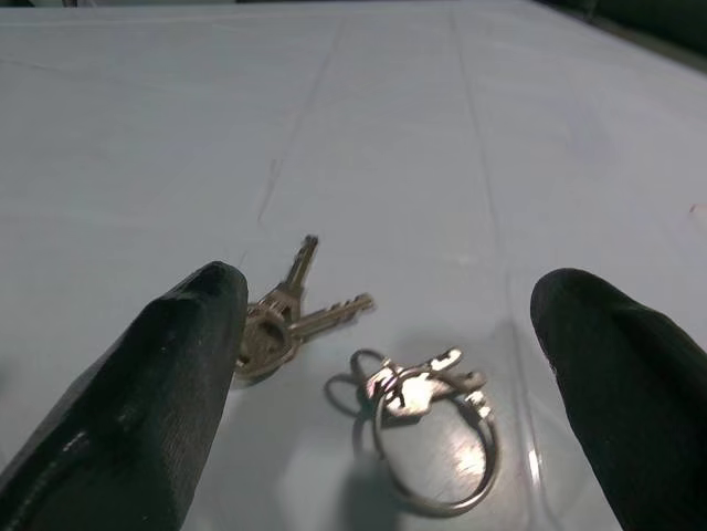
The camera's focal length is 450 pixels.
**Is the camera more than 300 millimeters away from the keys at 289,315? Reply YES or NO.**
NO

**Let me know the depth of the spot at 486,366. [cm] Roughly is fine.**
It's 16 centimeters away.

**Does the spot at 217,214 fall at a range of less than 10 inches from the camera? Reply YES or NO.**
YES

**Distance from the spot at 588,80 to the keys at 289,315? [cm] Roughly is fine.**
roughly 44 centimeters

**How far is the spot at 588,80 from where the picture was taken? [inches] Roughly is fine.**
That's 18 inches.

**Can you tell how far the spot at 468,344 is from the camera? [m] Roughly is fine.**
Its depth is about 0.16 meters.

